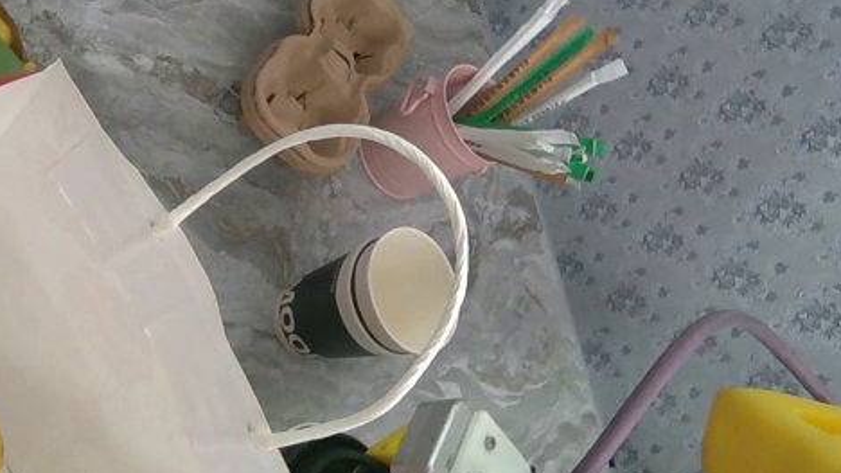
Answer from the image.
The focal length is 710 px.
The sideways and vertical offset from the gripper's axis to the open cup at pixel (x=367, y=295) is 1 inch right and 8 inches down.
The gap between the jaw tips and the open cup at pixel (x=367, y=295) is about 15 inches.
